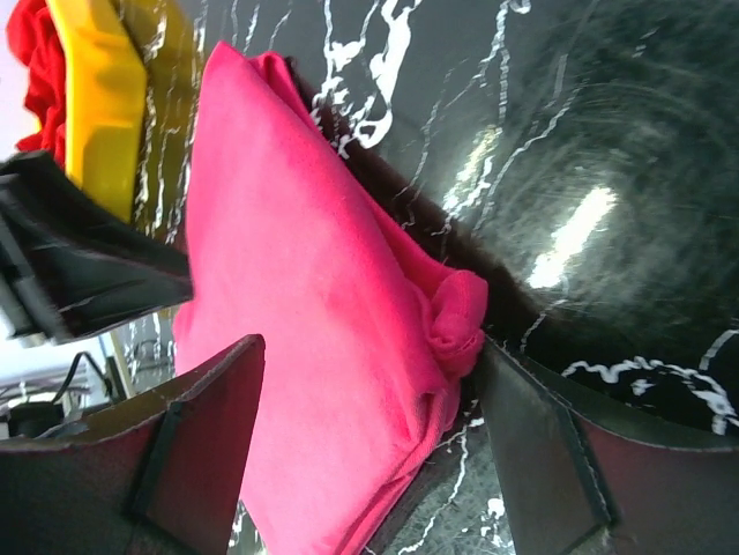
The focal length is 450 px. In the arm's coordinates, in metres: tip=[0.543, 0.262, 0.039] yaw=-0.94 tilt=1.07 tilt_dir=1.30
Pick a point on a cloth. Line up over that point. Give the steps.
Cloth: pixel (367, 324)
Where the gripper would land: (374, 340)
Error right in the picture: about -0.004 m
Error up in the picture: about 0.005 m
Picture right, in the arm's axes = (cos(yaw), sin(yaw)) = (cos(-0.94), sin(-0.94)) = (0.590, -0.808)
Picture up, in the arm's axes = (-sin(yaw), cos(yaw)) = (0.808, 0.590)
Move = error right * picture right + error up * picture up = -0.004 * (0.590, -0.808) + 0.005 * (0.808, 0.590) = (0.002, 0.006) m
Target = tip + move = (0.543, 0.262) + (0.002, 0.006) = (0.545, 0.268) m
Length of the move = sqrt(0.002^2 + 0.006^2) = 0.006 m
Lined up to begin with (within 0.02 m)? 0.006 < 0.02, so yes
